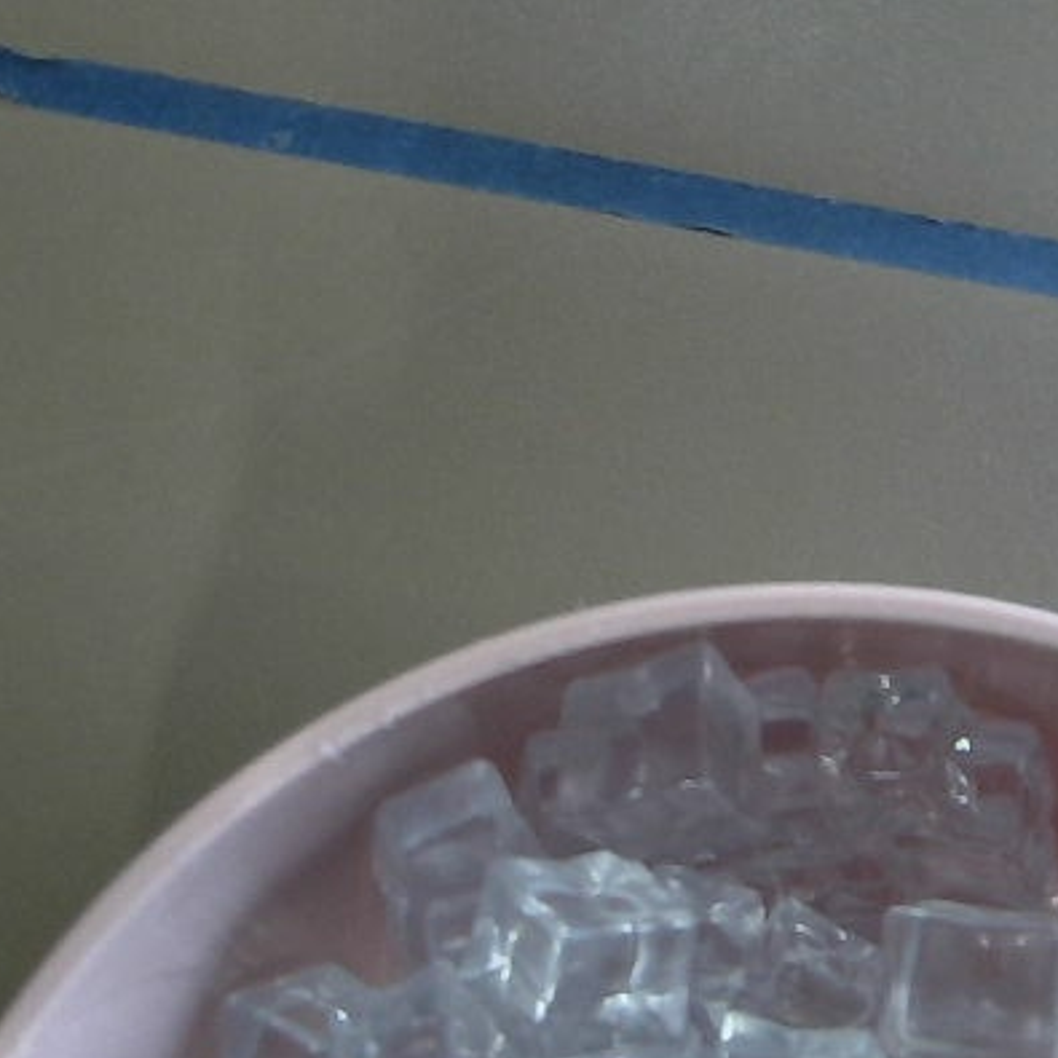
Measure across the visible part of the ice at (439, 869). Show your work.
Actual size ≈ 2.4 cm
Edges: (388, 895), (527, 825)
Size in pixels = √((527 - 388)² + (895 - 825)²) = 156 px
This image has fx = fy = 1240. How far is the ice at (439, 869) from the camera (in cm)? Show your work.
Distance = focal length · actual size / size in pixels = 1240 · 2.4 / 156 = 19.1 cm
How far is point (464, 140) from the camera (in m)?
0.223
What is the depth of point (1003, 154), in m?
0.226
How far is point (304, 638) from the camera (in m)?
0.224
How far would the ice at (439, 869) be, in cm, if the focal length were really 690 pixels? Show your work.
Distance = focal length · actual size / size in pixels = 690 · 2.4 / 156 = 10.6 cm
